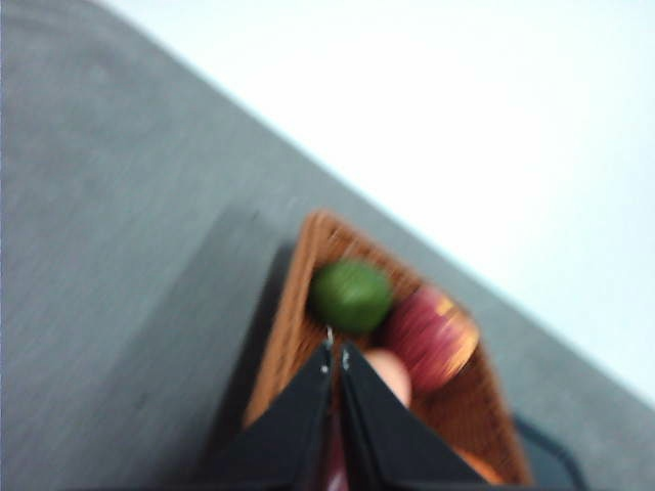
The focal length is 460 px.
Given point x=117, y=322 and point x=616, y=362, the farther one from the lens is point x=616, y=362.
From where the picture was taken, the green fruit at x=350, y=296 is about 352 millimeters away.
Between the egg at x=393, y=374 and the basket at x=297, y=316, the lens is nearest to the basket.
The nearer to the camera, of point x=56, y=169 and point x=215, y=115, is point x=56, y=169.
